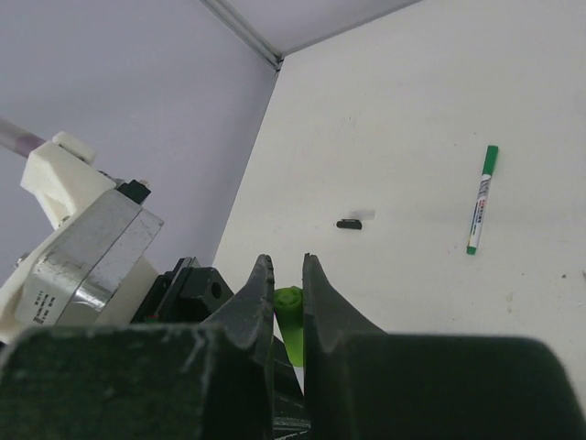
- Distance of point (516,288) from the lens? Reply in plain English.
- 37.2 centimeters or so.
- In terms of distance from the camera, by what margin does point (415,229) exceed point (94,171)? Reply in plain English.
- Point (415,229) sits 34.1 centimeters further back.
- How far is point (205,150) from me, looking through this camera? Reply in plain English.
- 81.6 centimeters, roughly.
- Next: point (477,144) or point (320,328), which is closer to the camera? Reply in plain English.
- It's point (320,328).
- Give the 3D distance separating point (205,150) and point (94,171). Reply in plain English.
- Straight line: 70.9 centimeters.
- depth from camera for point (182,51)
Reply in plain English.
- I'd say 76.3 centimeters.
